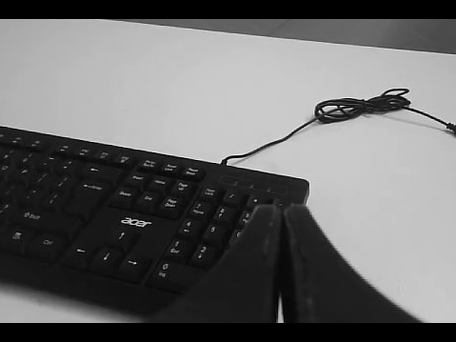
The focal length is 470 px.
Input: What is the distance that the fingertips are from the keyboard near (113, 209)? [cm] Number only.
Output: 27.1
